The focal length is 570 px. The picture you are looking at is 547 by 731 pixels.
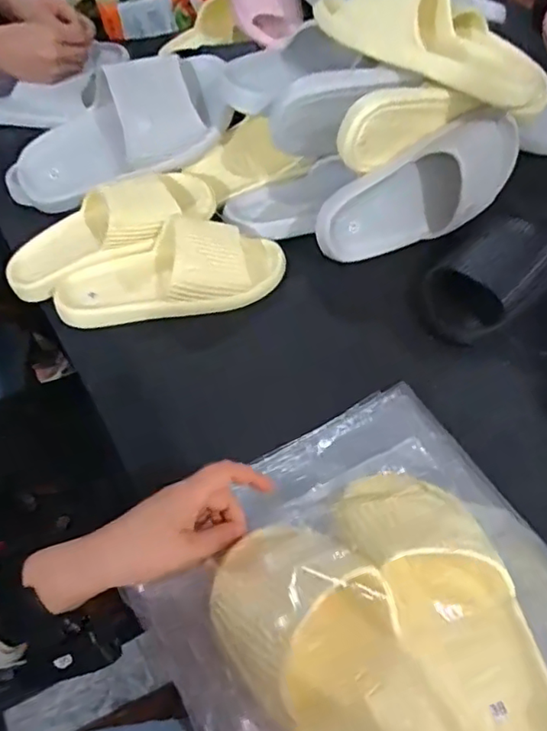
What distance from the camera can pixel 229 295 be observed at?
25.08 inches

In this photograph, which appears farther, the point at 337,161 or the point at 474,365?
the point at 337,161

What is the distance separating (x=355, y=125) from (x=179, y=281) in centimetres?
23.3

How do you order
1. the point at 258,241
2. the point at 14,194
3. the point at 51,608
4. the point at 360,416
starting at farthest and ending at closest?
the point at 14,194, the point at 258,241, the point at 360,416, the point at 51,608

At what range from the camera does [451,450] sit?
48.6cm

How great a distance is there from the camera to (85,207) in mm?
733

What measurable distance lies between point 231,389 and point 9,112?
1.945 ft

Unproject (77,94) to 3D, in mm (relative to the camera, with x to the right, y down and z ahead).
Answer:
(-281, -379, 918)

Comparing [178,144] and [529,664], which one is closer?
[529,664]

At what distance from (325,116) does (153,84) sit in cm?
21.3

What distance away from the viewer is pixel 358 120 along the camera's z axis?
23.53 inches

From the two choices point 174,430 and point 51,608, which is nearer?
point 51,608

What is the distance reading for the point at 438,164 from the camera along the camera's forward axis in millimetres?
629

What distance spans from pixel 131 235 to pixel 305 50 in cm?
30.2

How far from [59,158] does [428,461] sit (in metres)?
0.583

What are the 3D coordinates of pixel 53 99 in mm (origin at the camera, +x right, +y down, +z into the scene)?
(-316, -372, 919)

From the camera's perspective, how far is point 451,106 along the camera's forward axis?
0.663 metres

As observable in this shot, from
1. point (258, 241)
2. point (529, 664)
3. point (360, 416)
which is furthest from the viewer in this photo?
point (258, 241)

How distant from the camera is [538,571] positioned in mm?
403

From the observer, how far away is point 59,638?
0.369 meters

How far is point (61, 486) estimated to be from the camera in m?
0.916

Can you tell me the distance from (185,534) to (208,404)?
0.821 ft

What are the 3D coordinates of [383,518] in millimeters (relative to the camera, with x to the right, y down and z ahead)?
(78, 109, 378)
